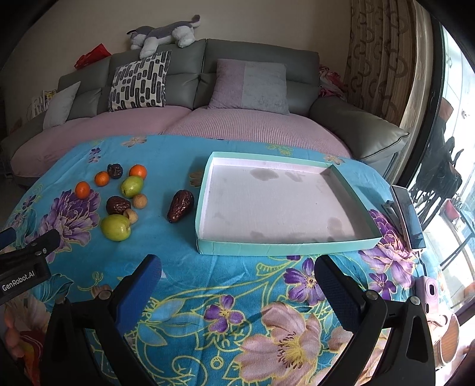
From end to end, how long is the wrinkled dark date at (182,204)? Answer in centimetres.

5.2 centimetres

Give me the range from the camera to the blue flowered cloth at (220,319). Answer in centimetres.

16.5 centimetres

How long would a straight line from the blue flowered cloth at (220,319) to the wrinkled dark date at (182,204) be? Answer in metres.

0.170 metres

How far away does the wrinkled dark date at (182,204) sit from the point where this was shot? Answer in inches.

10.4 inches

